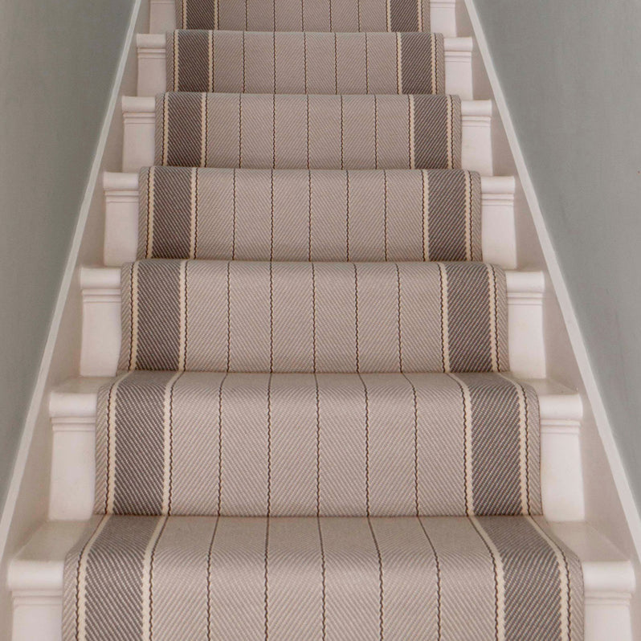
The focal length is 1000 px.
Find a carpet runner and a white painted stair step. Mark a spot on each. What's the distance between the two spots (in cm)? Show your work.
Carpet runner: at (309, 215), depth ~ 181.3 cm
White painted stair step: at (81, 450), depth ~ 153.7 cm
Difference across the image ~ 52.3 cm
Depth difference = 181.3 - 153.7 = 27.6 cm
Distance = sqrt(difference across the image**2 + depth difference**2) = sqrt(52.3**2 + 27.6**2) = 59.1 cm
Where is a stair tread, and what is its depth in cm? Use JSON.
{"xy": [65, 536], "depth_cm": 144.8}
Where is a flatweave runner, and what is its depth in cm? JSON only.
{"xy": [317, 446], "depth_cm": 151.5}
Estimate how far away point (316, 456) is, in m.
1.513
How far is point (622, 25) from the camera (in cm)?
140.5
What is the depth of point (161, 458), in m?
1.504
